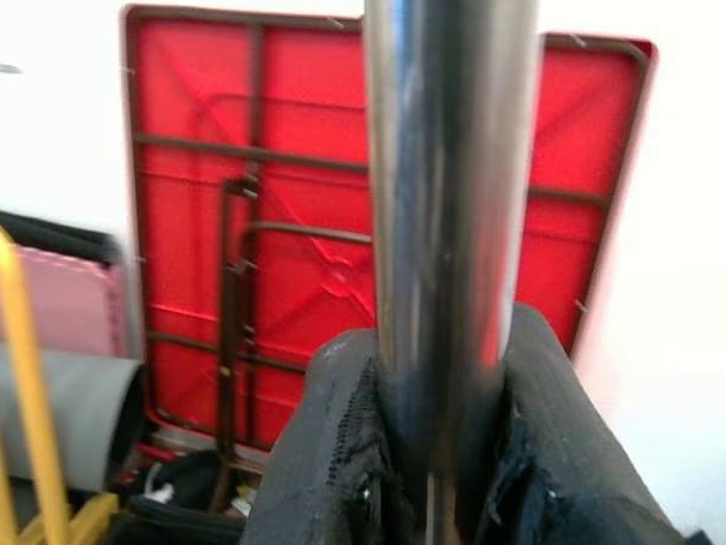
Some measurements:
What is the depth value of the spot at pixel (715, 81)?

About 73 cm.

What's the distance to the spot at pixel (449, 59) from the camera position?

About 7 cm.

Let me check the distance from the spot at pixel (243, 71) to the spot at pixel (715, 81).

About 76 cm.

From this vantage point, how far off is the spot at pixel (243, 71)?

About 86 cm.

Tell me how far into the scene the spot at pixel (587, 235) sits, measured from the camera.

About 80 cm.

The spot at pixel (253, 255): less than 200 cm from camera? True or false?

True.

